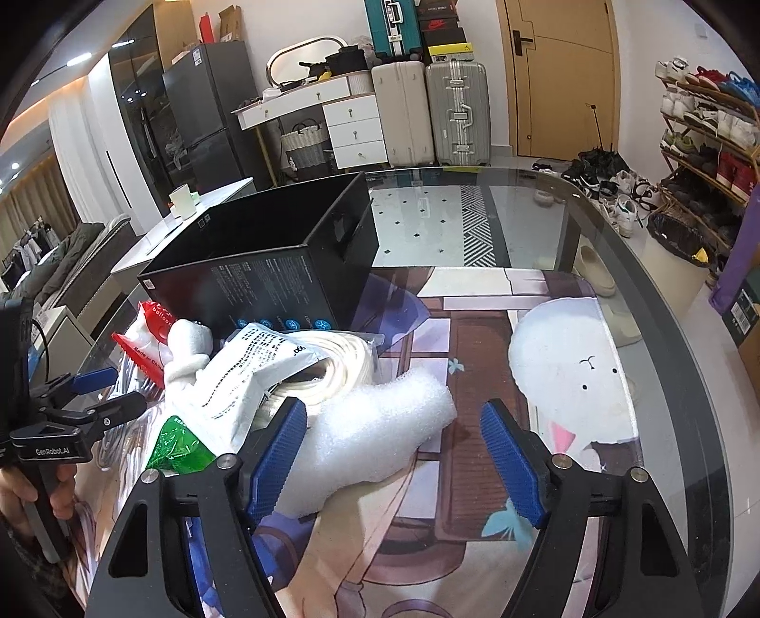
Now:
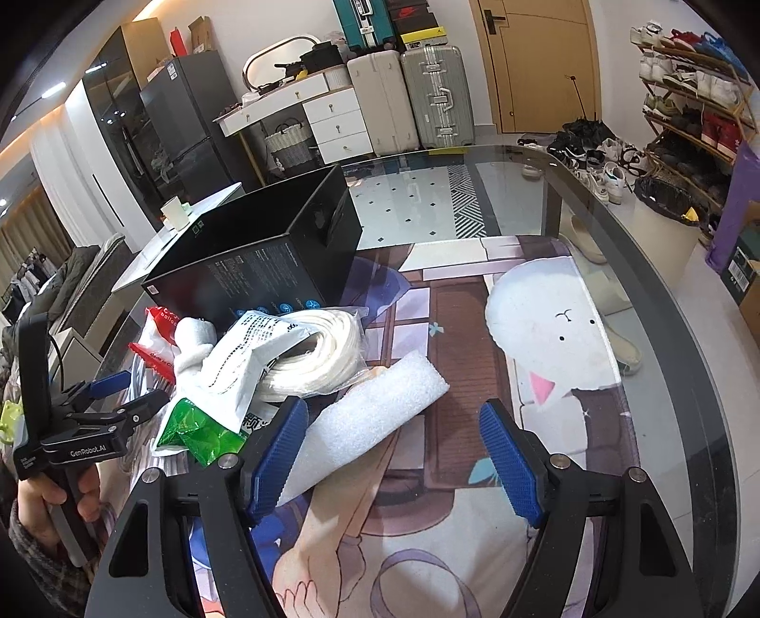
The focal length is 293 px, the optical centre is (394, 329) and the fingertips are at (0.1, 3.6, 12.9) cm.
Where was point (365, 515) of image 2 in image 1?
[368, 561]
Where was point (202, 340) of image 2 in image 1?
[197, 347]
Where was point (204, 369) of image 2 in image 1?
[197, 384]
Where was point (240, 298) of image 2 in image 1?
[242, 307]
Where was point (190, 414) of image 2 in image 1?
[180, 436]
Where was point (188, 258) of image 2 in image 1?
[191, 254]
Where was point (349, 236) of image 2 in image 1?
[366, 252]
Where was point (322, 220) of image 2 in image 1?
[341, 232]
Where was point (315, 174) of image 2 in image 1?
[335, 180]
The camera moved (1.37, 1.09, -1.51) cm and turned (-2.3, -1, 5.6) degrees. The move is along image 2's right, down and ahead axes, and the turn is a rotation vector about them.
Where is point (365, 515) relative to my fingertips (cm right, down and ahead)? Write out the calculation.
Match in image 1: (368, 561)
Lens distortion: too large to triangulate
Depth ≈ 11.5 cm
Right of the camera ≈ -1.4 cm
Down from the camera ≈ 8.6 cm
Offset = (right, down, depth) − fingertips = (-1.4, 8.6, 11.5) − (0.1, 3.6, 12.9) = (-1.5, 5.0, -1.4) cm
Would the fingertips close on that exact spot? no
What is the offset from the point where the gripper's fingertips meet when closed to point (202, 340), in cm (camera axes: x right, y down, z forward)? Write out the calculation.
Match in image 1: (197, 347)
Lens distortion: too large to triangulate
Depth ≈ 18.6 cm
Right of the camera ≈ -14.5 cm
Down from the camera ≈ 0.8 cm
Offset = (right, down, depth) − fingertips = (-14.5, 0.8, 18.6) − (0.1, 3.6, 12.9) = (-14.6, -2.8, 5.7) cm
Would the fingertips close on that exact spot? no
